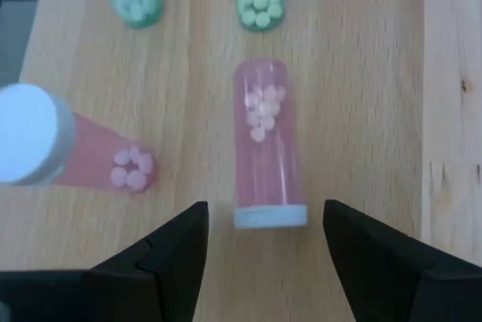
If someone wants to set a spoon beside the white cap at (20, 139) on the same side as the gripper, which side, left or right, in the camera's view should they use?
Answer:
right
Which way, right or left in the camera view, would the pink bottle at (270, 207) need to slide to close the horizontal gap with the white cap at (20, 139)?
Answer:
left
Under the rule 'ignore the white cap at (20, 139) unless it is the nearer of it and the pink bottle at (270, 207) to the lens', is the white cap at (20, 139) ignored?
Answer:
no
Is the sign of range_to(the white cap at (20, 139)) minus range_to(the pink bottle at (270, 207)) negative or positive?
Answer:
negative
A caption banner slides in from one edge of the photo. From which edge, top or bottom, must it come to cover the white cap at (20, 139) before the pink bottle at (270, 207)?
Answer:
top
